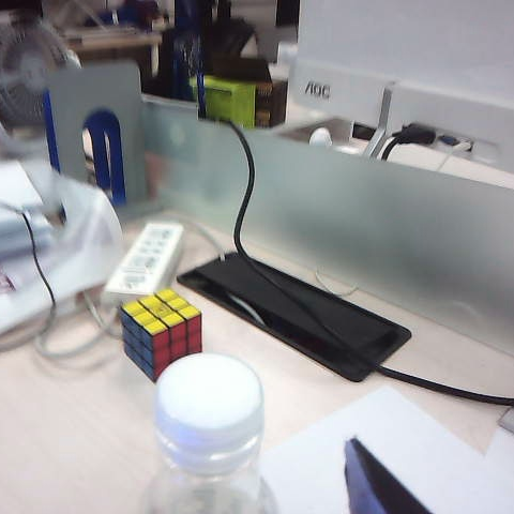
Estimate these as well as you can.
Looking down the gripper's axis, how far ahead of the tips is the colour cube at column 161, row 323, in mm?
about 284 millimetres
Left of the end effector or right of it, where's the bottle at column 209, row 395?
right
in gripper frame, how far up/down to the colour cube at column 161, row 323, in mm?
down 205 millimetres
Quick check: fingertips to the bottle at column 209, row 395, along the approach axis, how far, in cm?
about 5.8 centimetres
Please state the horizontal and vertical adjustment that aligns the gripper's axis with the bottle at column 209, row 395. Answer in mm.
right 10 millimetres and down 50 millimetres
